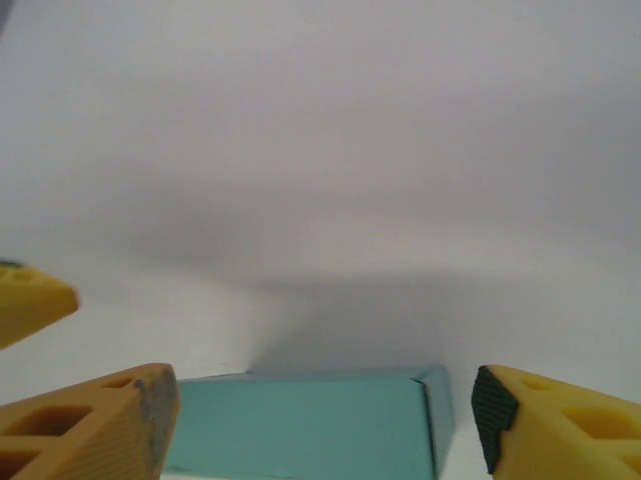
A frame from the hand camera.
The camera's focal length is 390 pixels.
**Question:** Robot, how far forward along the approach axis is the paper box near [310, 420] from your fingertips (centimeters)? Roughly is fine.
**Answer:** 5 centimeters

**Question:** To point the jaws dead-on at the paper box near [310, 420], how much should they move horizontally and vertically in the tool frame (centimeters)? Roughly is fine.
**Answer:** left by 1 centimeter / down by 7 centimeters

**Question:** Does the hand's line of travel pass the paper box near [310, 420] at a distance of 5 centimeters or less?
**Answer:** no

